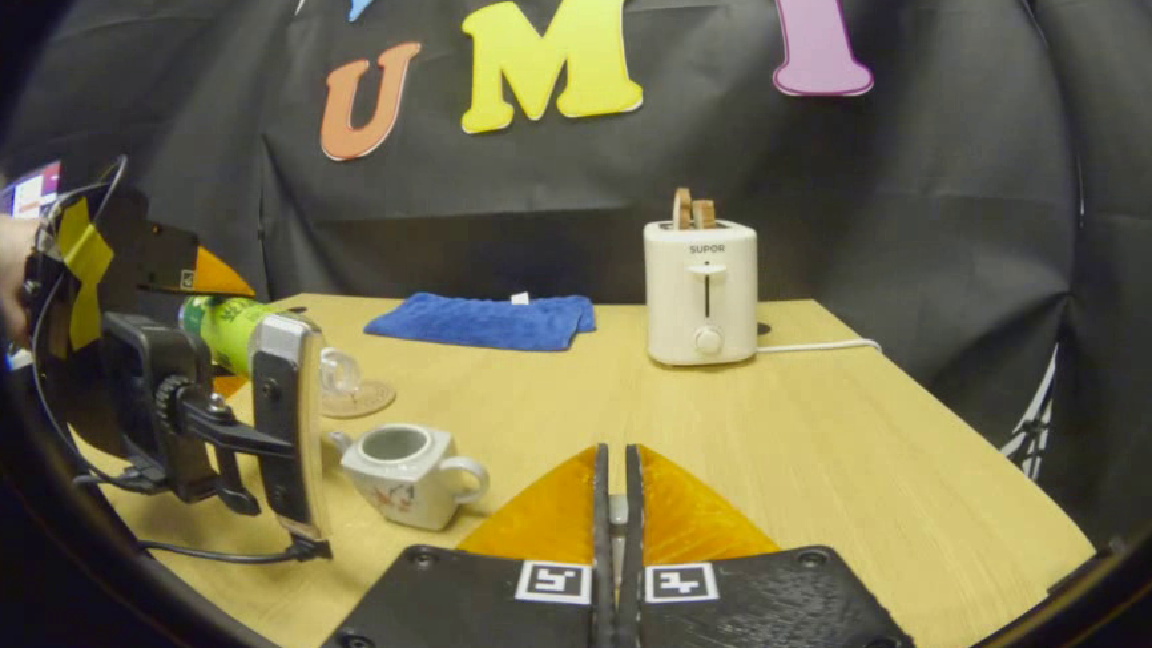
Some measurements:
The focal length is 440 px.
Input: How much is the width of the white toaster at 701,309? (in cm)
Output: Approximately 12.0 centimetres.
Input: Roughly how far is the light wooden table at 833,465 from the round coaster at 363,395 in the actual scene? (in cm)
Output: Somewhere around 44.0 centimetres.
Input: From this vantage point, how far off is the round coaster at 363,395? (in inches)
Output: 15.5 inches.
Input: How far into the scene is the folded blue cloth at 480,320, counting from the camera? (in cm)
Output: 64.1 centimetres or so.
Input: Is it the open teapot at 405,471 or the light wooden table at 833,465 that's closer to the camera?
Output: Closer: the open teapot
